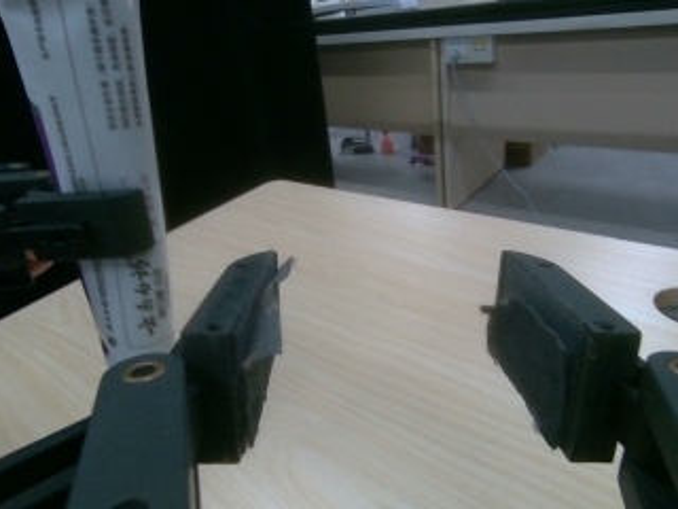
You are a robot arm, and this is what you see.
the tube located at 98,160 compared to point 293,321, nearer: The tube located at 98,160
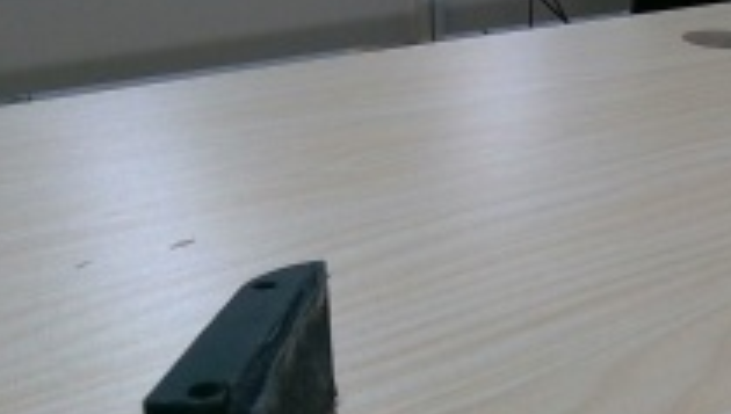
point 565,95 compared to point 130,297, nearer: Point 130,297
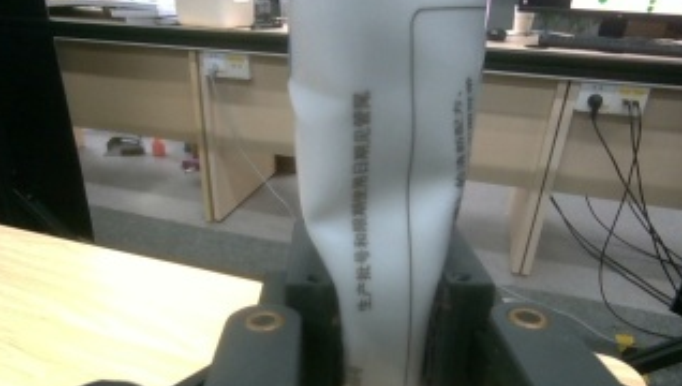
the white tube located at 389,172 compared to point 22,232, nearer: The white tube located at 389,172
